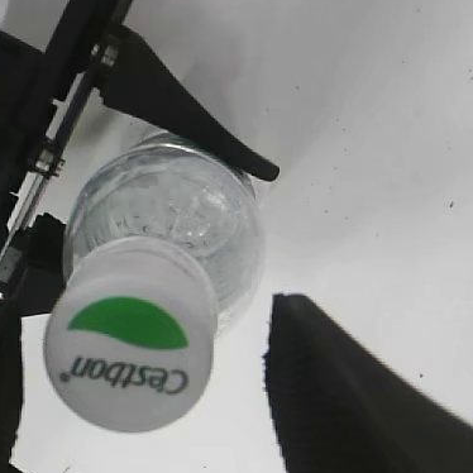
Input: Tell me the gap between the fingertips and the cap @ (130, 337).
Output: 0.5 inches.
